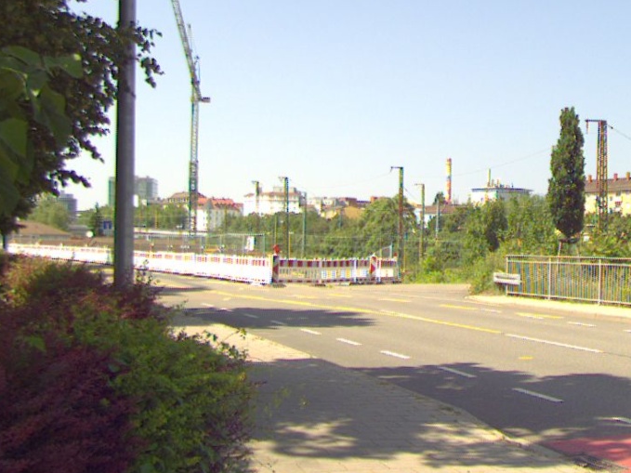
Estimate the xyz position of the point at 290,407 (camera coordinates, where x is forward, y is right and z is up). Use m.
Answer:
(7.69, -0.18, -1.37)

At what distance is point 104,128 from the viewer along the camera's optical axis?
801 centimetres

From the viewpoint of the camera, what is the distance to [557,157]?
98.2 ft

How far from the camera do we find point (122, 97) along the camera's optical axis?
852cm

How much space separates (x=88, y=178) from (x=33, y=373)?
4672 mm

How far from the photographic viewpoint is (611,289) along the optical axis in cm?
2482

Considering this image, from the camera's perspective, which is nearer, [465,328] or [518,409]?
[518,409]

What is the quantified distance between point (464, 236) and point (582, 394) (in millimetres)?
43613

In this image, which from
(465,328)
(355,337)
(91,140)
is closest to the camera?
(91,140)

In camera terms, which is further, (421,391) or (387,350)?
(387,350)

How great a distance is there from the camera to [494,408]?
8.57 metres

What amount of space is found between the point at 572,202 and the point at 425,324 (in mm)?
14972

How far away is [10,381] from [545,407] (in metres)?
6.16

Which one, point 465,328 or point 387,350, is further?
point 465,328

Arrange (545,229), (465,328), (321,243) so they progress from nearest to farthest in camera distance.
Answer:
(465,328) → (321,243) → (545,229)

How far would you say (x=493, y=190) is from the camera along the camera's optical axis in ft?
173

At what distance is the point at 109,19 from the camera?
777 cm

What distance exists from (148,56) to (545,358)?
667cm

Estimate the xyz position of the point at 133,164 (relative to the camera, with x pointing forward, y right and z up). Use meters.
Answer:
(8.64, -1.61, 0.62)

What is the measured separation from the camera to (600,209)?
2312 inches

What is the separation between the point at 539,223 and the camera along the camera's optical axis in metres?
43.3

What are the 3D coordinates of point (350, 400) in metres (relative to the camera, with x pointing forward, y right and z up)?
(8.09, 0.34, -1.39)

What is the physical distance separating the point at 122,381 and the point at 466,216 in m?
48.7
